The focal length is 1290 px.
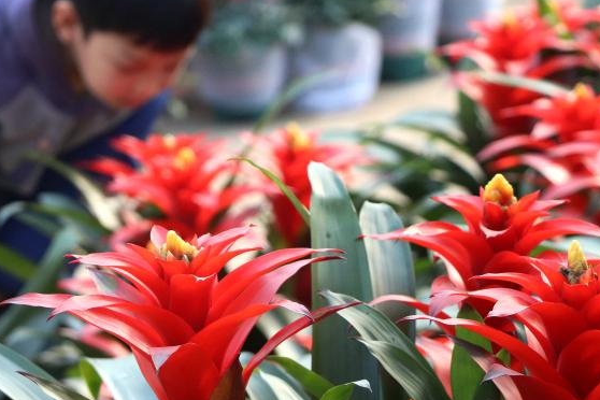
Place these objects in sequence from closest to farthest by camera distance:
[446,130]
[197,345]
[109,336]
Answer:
[197,345] → [109,336] → [446,130]

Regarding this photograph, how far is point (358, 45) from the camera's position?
231 inches

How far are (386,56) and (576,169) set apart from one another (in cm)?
450

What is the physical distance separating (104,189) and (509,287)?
69.2 inches

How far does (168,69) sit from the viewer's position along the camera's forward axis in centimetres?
231

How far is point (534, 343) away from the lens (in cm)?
102

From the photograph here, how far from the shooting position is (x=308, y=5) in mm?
5827

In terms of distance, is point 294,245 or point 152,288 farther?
point 294,245

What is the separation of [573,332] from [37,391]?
45cm

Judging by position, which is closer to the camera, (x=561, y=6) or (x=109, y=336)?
(x=109, y=336)

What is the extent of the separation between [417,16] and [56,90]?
154 inches

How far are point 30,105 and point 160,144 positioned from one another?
58 cm

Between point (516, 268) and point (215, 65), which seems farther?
point (215, 65)

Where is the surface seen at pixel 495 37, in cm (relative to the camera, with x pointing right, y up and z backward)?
(36, 30, -241)

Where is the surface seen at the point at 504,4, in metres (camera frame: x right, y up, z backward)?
(1.15, 1.10, -7.38)

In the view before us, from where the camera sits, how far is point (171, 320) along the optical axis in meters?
0.98

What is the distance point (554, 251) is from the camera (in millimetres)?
1482

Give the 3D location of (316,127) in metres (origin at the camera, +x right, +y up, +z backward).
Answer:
(0.07, 0.31, -5.53)

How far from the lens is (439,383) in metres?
1.12

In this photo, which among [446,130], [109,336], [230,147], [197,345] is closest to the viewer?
[197,345]

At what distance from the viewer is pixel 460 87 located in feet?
7.65

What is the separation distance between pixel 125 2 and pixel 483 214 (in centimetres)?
116

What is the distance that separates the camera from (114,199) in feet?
7.07
